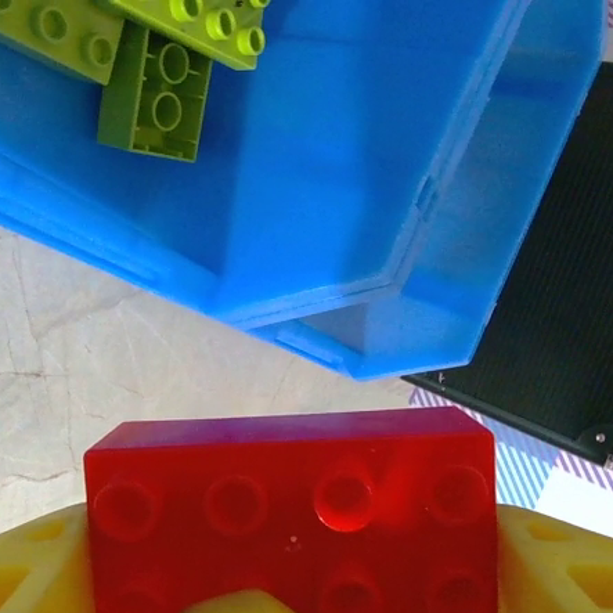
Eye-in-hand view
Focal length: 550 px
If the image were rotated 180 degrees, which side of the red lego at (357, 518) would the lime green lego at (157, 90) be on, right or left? right
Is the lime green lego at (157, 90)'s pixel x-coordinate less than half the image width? yes
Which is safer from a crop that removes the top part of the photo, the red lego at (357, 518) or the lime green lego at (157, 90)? the red lego
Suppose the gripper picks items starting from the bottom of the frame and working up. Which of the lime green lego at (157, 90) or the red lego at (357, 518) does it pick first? the red lego
